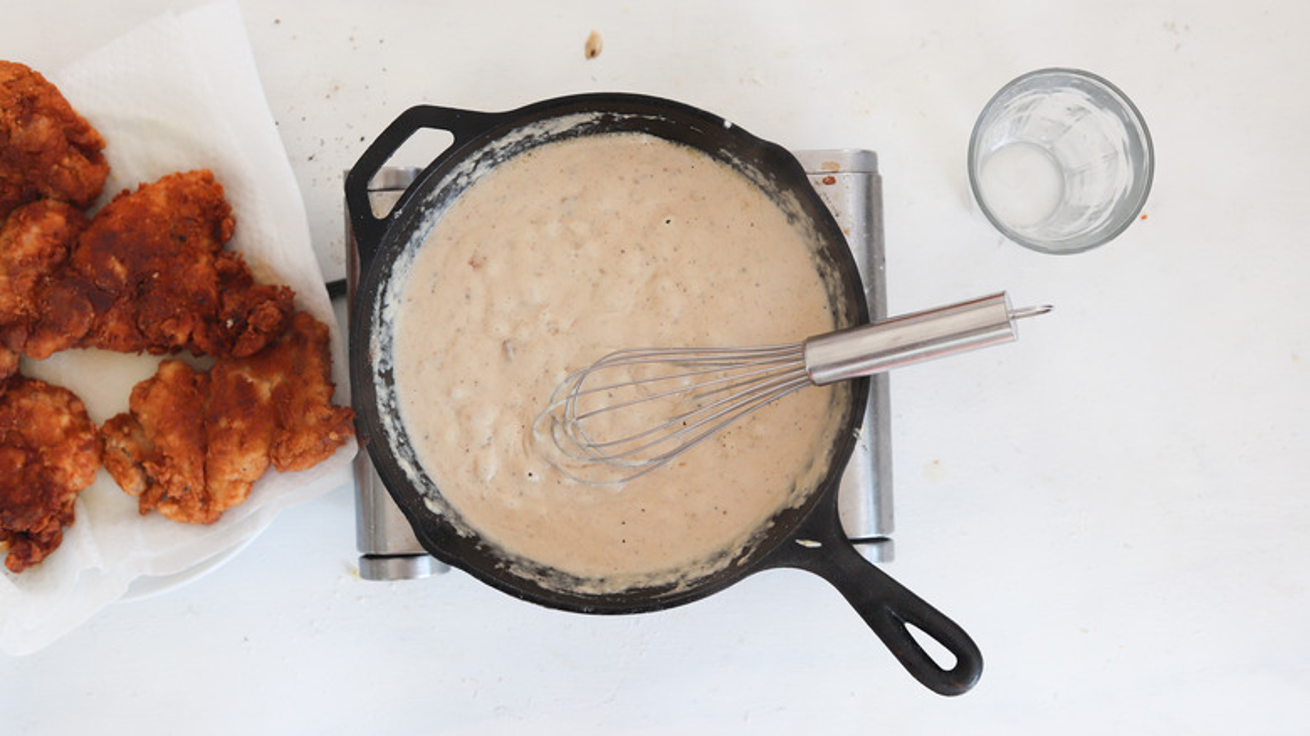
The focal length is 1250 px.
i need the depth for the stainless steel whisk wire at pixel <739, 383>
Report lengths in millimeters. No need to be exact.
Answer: 627 millimeters
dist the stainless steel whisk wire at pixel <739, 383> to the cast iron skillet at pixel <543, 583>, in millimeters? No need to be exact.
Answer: 143 millimeters
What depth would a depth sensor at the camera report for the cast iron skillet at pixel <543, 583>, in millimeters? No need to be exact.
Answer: 641 millimeters
